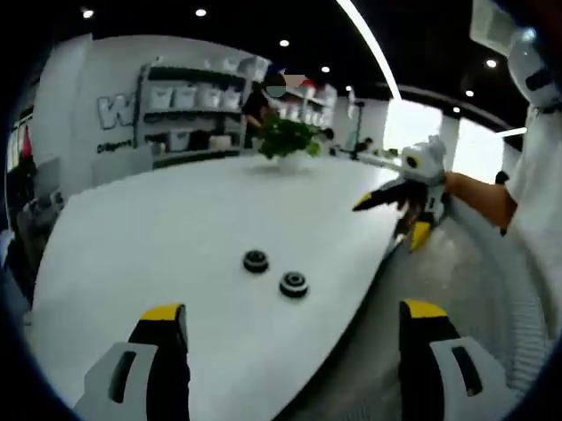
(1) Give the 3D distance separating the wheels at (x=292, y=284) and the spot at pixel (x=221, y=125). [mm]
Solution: They're about 2969mm apart.
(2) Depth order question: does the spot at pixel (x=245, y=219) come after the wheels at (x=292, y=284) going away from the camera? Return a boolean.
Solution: True
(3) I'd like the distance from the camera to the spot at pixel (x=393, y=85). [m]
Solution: 3.038m.
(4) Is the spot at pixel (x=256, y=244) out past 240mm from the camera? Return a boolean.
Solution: True
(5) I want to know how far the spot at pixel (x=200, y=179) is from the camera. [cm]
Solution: About 80.3cm.
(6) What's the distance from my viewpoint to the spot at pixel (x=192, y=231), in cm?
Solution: About 39.2cm.
